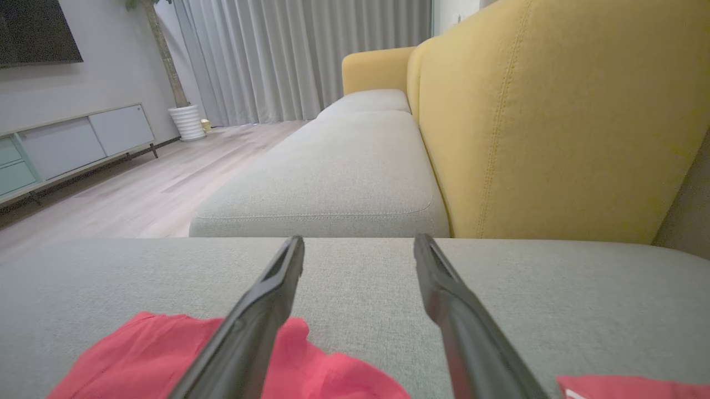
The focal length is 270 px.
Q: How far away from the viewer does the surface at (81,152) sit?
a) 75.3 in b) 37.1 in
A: a)
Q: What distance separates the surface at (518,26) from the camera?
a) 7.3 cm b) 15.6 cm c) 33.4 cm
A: c)
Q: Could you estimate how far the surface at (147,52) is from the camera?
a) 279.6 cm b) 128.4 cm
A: a)
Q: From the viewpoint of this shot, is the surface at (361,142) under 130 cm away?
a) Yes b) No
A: a)
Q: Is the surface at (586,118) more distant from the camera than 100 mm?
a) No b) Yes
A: b)
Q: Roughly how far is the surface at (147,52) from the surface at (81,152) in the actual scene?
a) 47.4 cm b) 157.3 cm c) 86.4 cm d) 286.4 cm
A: b)
